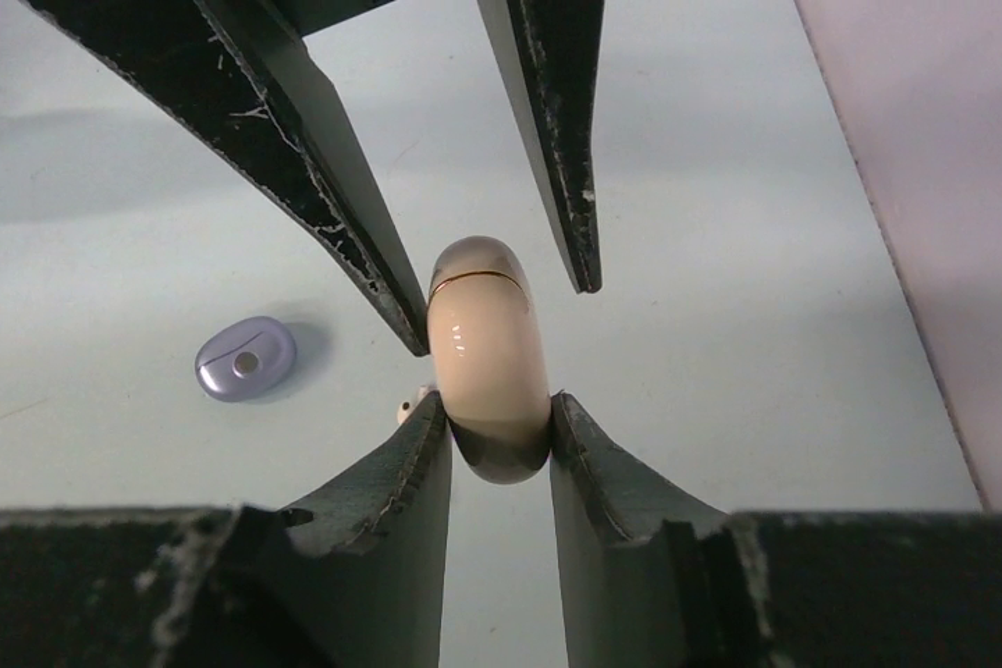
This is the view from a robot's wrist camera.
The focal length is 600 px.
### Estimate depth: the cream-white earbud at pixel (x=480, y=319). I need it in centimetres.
The cream-white earbud at pixel (x=480, y=319) sits about 11.6 cm away.

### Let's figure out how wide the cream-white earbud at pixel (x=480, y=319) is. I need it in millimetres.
Maybe 22 mm.

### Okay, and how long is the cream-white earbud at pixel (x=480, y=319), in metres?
Approximately 0.054 m.

